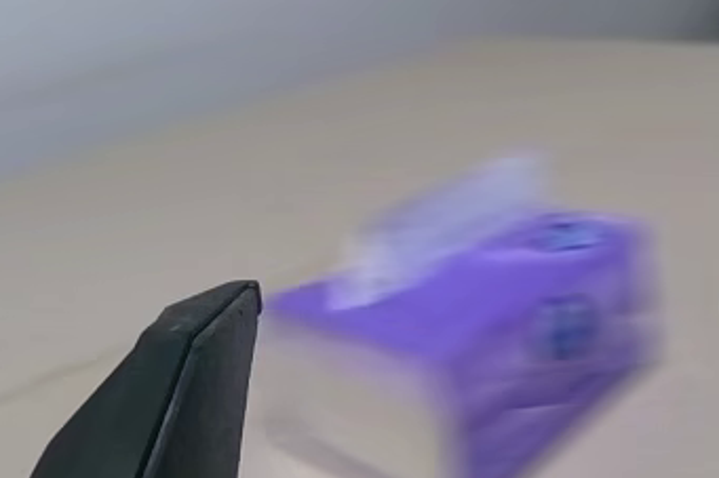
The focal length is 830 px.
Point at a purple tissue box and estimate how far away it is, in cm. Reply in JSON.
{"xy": [431, 390], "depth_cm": 25.1}
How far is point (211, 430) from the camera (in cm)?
10.0
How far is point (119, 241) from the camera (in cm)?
62.9
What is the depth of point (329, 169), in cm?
71.0
